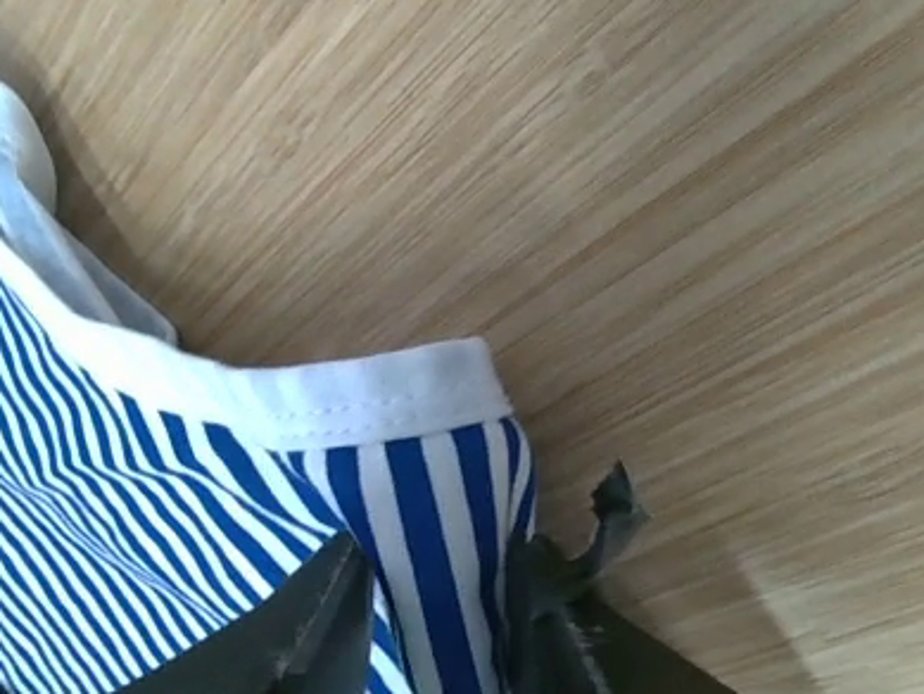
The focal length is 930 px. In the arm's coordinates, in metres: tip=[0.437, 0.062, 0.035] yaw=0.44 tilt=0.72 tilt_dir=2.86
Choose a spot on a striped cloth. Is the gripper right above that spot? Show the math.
Striped cloth: at (62, 495)
Spot straight below the gripper: (437, 558)
Error right in the image ~ -0.112 m
Error up in the image ~ -0.025 m (as if seen from straight overhead; perspective puts the point's pixel above the landing spot)
Image right, in the arm's axes = (cos(yaw), sin(yaw)) = (cos(0.44), sin(0.44)) = (0.905, 0.426)
Image up, in the arm's axes = (-sin(yaw), cos(yaw)) = (-0.426, 0.905)
Move = error right * image right + error up * image up = -0.112 * (0.905, 0.426) + (-0.025) * (-0.426, 0.905) = (-0.091, -0.070) m
Target = tip + move = (0.437, 0.062) + (-0.091, -0.070) = (0.346, -0.008) m
Distance to move = sqrt((-0.091)**2 + (-0.070)**2) = 0.115 m
Lined up (within 0.02 m)? 0.115 >= 0.02, so no
